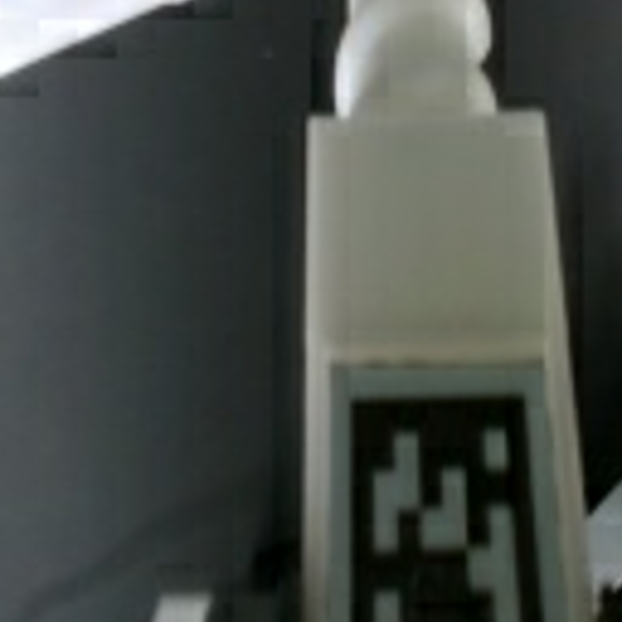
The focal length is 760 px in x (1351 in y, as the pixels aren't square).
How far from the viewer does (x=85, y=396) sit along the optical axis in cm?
43.3

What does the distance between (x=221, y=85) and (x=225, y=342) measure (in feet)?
0.355

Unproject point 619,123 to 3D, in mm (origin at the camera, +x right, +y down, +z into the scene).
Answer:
(157, -53, 376)

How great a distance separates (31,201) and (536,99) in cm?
23.6

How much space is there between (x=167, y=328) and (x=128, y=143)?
0.079 metres

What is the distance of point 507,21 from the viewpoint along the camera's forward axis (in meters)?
0.338

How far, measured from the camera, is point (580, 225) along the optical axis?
0.411 metres

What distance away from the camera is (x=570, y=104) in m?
0.365

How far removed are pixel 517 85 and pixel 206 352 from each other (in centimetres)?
18.6

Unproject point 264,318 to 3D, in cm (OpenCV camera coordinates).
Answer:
(-2.5, 0.2, 41.9)

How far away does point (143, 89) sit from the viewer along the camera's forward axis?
336 mm

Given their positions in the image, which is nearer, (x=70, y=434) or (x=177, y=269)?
(x=177, y=269)

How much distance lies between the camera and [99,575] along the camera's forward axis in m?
0.526

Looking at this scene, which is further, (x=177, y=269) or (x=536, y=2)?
(x=177, y=269)

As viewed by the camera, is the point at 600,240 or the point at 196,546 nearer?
the point at 600,240

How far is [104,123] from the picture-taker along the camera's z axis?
0.343 m

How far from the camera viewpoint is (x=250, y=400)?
0.455 meters
